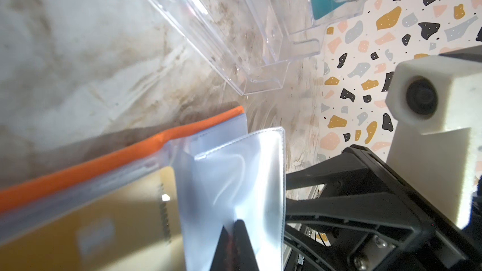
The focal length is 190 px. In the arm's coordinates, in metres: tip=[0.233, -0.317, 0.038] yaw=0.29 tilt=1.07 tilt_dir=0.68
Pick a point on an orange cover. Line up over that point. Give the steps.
Orange cover: at (7, 198)
Going straight down, the gripper lands at: (211, 227)
Error right in the image: about -0.064 m
Error up in the image: about 0.039 m
Image right, in the arm's axes = (cos(yaw), sin(yaw)) = (cos(0.29), sin(0.29)) = (0.958, 0.286)
Image up, in the arm's axes = (-sin(yaw), cos(yaw)) = (-0.286, 0.958)
Move = error right * image right + error up * image up = -0.064 * (0.958, 0.286) + 0.039 * (-0.286, 0.958) = (-0.072, 0.019) m
Goal = tip + move = (0.233, -0.317) + (-0.072, 0.019) = (0.161, -0.298) m
Distance to move = sqrt((-0.072)^2 + 0.019^2) = 0.074 m
Lined up before the move (within 0.02 m)? 0.074 >= 0.02, so no
